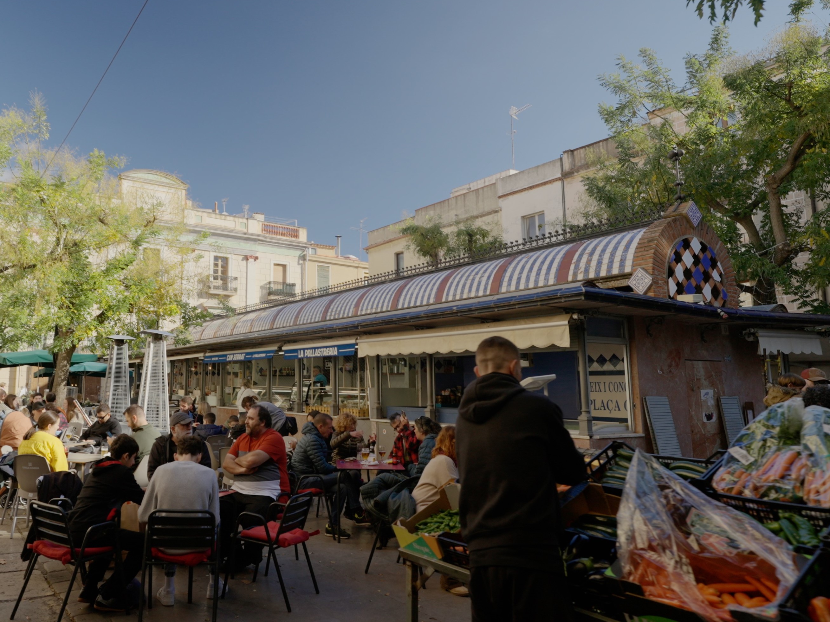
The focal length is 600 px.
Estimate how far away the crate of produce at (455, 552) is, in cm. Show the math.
Edge pixels: (438, 534), (468, 568)
True size ≈ 23.3 cm
Size in pixels = √((468 − 438)² + (568 − 534)²) = 45 px
Depth = focal length × true size ÷ size in pixels = 600 × 23.3 ÷ 45 = 310.7 cm
